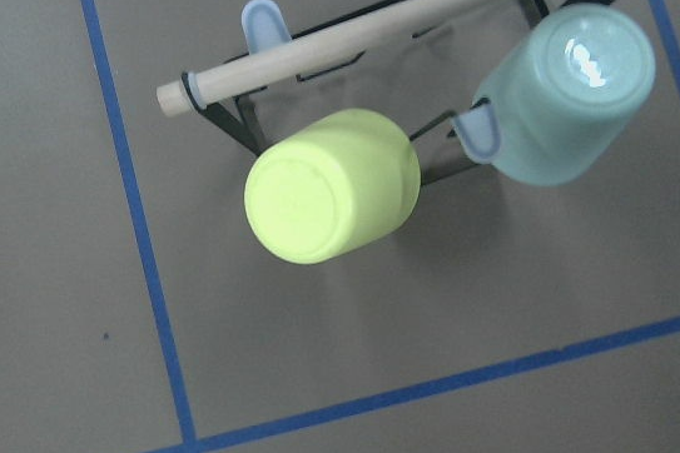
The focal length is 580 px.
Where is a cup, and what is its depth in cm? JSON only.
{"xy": [333, 187], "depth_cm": 25.6}
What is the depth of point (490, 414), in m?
0.405
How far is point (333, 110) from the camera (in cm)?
42.5
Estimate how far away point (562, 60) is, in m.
0.263
